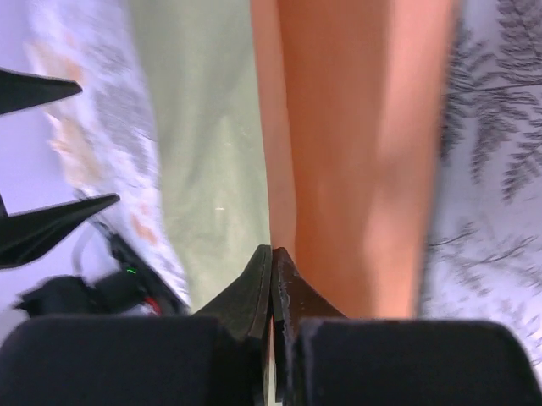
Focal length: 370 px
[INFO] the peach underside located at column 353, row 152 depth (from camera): 6.7 in
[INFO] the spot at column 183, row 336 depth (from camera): 1.3 in
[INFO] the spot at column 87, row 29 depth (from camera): 15.0 in
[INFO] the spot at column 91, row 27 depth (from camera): 14.5 in
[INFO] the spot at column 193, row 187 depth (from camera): 12.3 in
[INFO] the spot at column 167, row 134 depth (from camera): 12.5 in
